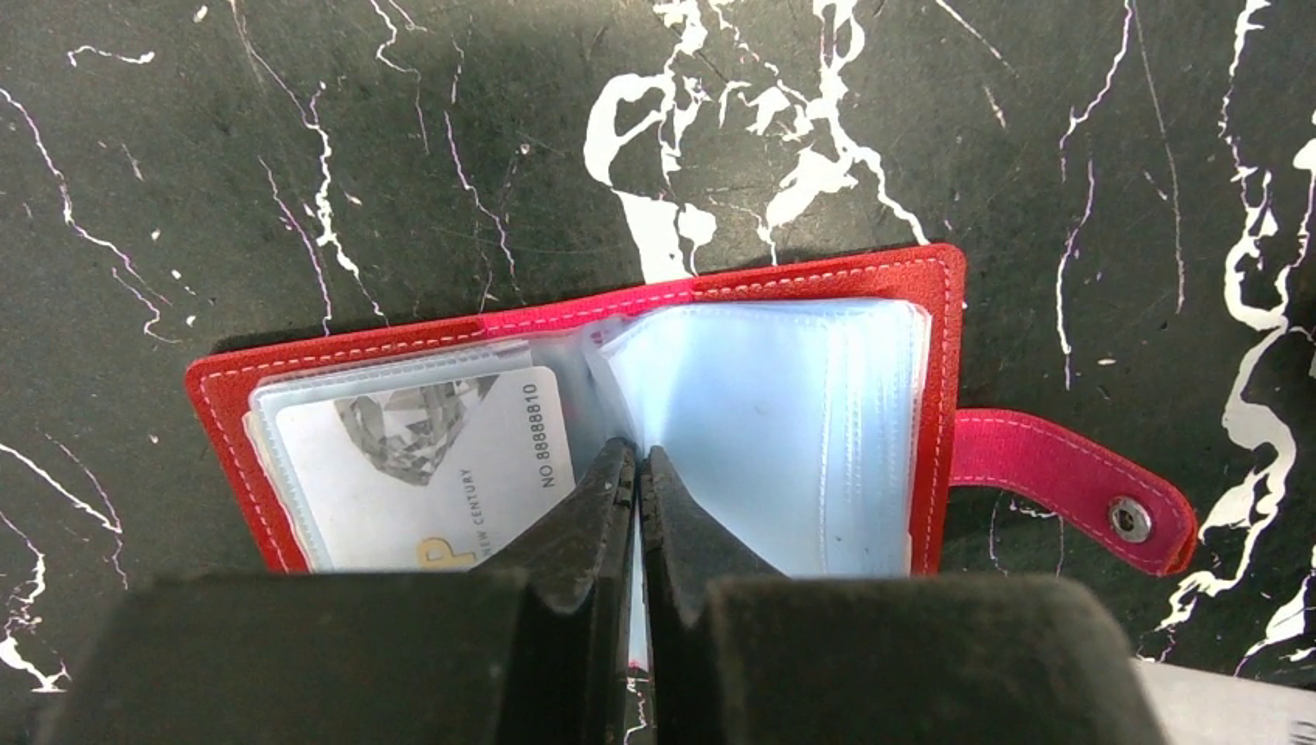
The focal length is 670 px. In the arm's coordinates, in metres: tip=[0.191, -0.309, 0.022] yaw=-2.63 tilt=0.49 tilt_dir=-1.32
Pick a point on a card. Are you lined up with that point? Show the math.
Card: at (427, 464)
Spot straight below the gripper: (632, 447)
Error right in the picture ≈ -0.045 m
Error up in the picture ≈ 0.004 m
Picture right, in the arm's axes = (cos(yaw), sin(yaw)) = (cos(-2.63), sin(-2.63)) = (-0.872, -0.490)
Picture up, in the arm's axes = (-sin(yaw), cos(yaw)) = (0.490, -0.872)
Move = error right × picture right + error up × picture up = -0.045 × (-0.872, -0.490) + 0.004 × (0.490, -0.872) = (0.041, 0.019) m
New position = tip + move = (0.191, -0.309) + (0.041, 0.019) = (0.232, -0.290) m
Distance to move = √(0.041² + 0.019²) = 0.045 m
Lined up (within 0.02 m)? 0.045 ≥ 0.02, so no
